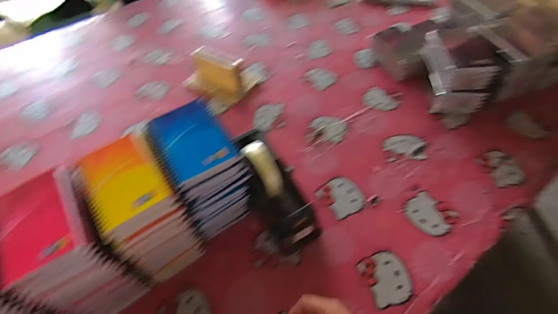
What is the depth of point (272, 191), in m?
0.487
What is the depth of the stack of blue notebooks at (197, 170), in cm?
51.5
